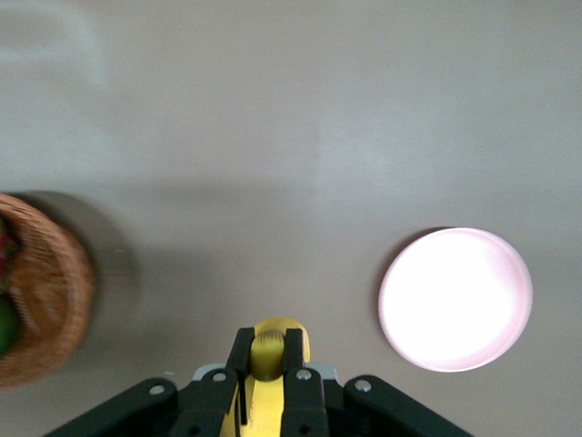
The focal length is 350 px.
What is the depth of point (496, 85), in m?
0.450
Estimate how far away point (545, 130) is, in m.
0.457
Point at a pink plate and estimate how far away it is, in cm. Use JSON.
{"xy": [454, 299], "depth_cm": 47.0}
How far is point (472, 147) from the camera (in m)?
0.458
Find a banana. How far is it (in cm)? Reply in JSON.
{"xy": [271, 350], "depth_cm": 15.5}
